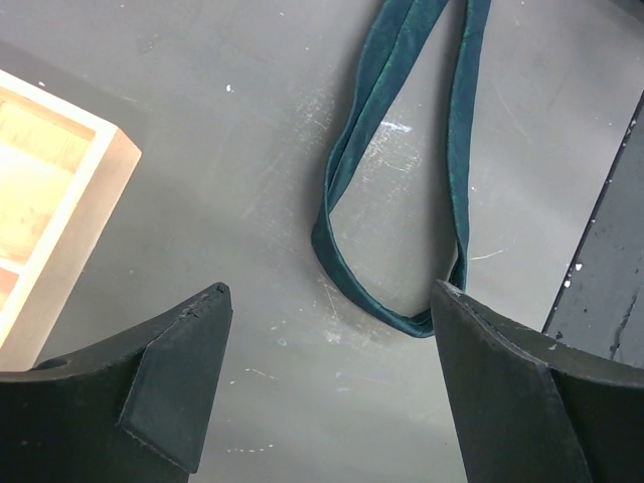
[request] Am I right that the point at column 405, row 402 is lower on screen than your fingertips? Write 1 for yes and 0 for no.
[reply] 1
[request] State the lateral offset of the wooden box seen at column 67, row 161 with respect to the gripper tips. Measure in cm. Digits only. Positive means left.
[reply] 15.4
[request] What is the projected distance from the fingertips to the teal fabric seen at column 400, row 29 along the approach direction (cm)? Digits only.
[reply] 20.6
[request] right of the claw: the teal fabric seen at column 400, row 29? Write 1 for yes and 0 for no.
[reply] 1
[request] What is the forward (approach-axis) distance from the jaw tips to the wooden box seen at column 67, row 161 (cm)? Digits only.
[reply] 10.0
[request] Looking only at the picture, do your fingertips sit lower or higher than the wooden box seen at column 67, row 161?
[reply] lower
